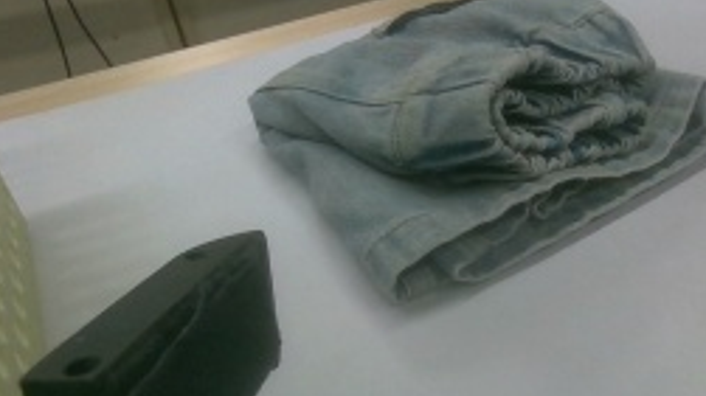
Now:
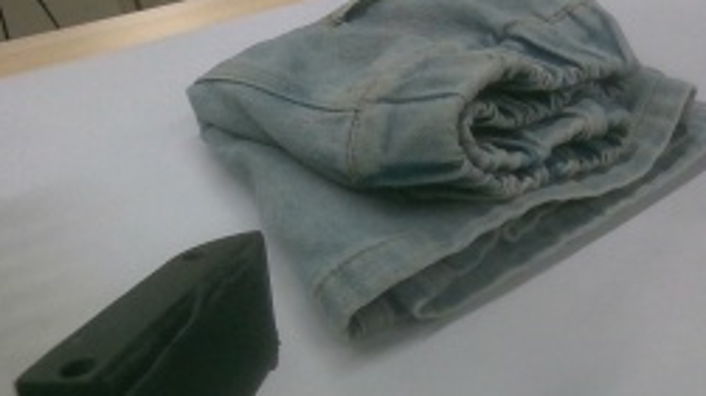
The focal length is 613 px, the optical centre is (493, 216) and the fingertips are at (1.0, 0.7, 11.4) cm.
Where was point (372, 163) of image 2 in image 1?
[414, 146]
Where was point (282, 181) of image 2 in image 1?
[334, 168]
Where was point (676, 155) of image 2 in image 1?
[692, 144]
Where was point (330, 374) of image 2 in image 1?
[378, 330]
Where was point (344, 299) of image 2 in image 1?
[392, 260]
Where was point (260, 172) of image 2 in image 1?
[314, 163]
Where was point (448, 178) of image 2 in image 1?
[482, 155]
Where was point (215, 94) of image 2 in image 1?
[274, 99]
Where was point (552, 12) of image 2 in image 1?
[573, 20]
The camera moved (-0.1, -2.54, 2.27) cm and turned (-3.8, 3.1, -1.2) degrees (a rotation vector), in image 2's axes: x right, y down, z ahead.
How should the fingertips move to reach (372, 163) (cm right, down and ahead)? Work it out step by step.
Match in image 1: (414, 146)
Lens distortion: small
Without the rotation = (414, 146) rotated by (3.8, -3.1, 1.2) degrees = (381, 102)
Shift in y = 102 - 163 = -61 px
Pixels from centre = 102 - 216 = -114 px
Depth = (focal length · move down - pixels from centre · move ahead) / shift = (613 · (-2.54) - (-114) · 2.27) / (-61) = (-1557.02 - (-258.78)) / (-61) = -1298.24 / (-61) = 21.3 cm
Right of the camera = (x - centre x) · depth / focal length = (372 - 493) · 21.3 / 613 = -4.2 cm
Down from the camera = (y - centre y) · depth / focal length = (163 - 216) · 21.3 / 613 = -1.8 cm
Offset = (right, down, depth) - fingertips = (-4.2, -1.8, 21.3) - (1.0, 0.7, 11.4) = (-5.2, -2.5, 9.9) cm
Would closing now pinch that exact spot? no
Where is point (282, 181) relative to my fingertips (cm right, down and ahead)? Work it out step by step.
Match in image 1: (334, 168)
Lens distortion: small
Without the rotation = (334, 168) rotated by (3.8, -3.1, 1.2) degrees = (298, 122)
Shift in y = 122 - 181 = -59 px
Pixels from centre = 122 - 216 = -94 px
Depth = (focal length · move down - pixels from centre · move ahead) / shift = (613 · (-2.54) - (-94) · 2.27) / (-59) = (-1557.02 - (-213.38)) / (-59) = -1343.64 / (-59) = 22.8 cm
Right of the camera = (x - centre x) · depth / focal length = (282 - 493) · 22.8 / 613 = -7.8 cm
Down from the camera = (y - centre y) · depth / focal length = (181 - 216) · 22.8 / 613 = -1.3 cm
Offset = (right, down, depth) - fingertips = (-7.8, -1.3, 22.8) - (1.0, 0.7, 11.4) = (-8.8, -2.0, 11.4) cm
Would closing now pinch that exact spot? no
